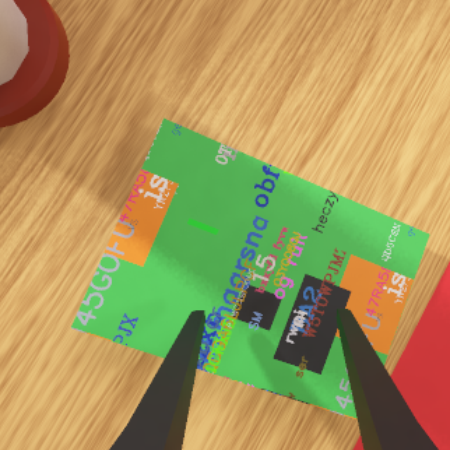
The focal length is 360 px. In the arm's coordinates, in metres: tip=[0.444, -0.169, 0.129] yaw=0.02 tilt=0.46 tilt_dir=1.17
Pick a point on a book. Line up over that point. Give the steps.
Book: at (249, 270)
Spot straight below the gripper: (258, 295)
Gap right in the image ≈ -0.006 m
Gap up in the image ≈ 0.014 m
Image right, in the arm's axes = (cos(yaw), sin(yaw)) = (cos(0.02), sin(0.02)) = (1.000, 0.020)
Image up, in the arm's axes = (-sin(yaw), cos(yaw)) = (-0.020, 1.000)
Move = gap right × image right + gap up × image up = -0.006 × (1.000, 0.020) + 0.014 × (-0.020, 1.000) = (-0.006, 0.014) m
Goal = tip + move = (0.444, -0.169) + (-0.006, 0.014) = (0.438, -0.155) m
Distance to move = √((-0.006)² + 0.014²) = 0.015 m
Lined up already (within 0.02 m)? 0.015 < 0.02, so yes
